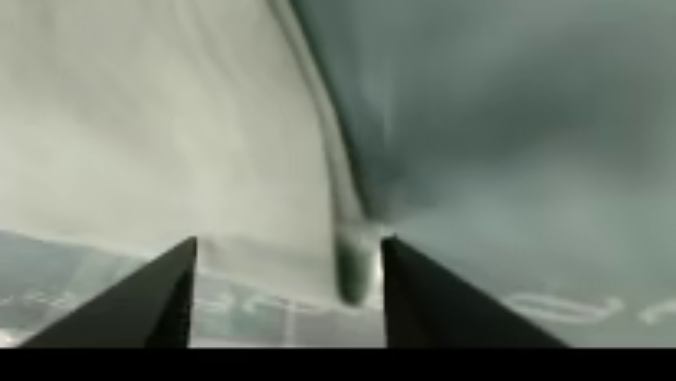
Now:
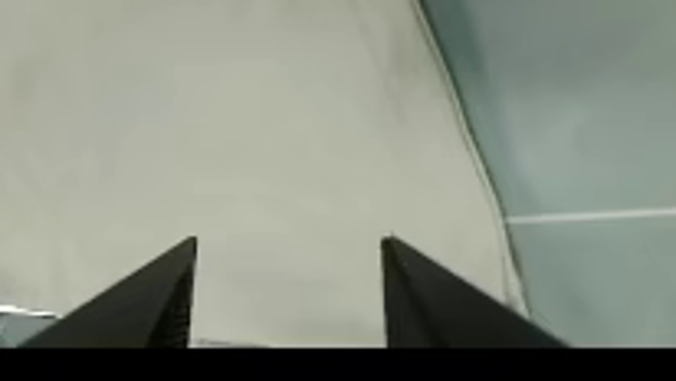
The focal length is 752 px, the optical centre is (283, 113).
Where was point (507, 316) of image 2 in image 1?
on the gripper
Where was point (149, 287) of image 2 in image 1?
on the gripper
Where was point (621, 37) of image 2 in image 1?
out of view
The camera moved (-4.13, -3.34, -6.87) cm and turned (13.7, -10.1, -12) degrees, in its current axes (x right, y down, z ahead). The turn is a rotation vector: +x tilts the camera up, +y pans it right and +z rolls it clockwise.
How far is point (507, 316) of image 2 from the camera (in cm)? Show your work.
In image 1: it moves with the camera, so can't triangulate
Depth ≈ 14.5 cm
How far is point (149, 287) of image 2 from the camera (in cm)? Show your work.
In image 1: it moves with the camera, so can't triangulate
Depth ≈ 15.8 cm
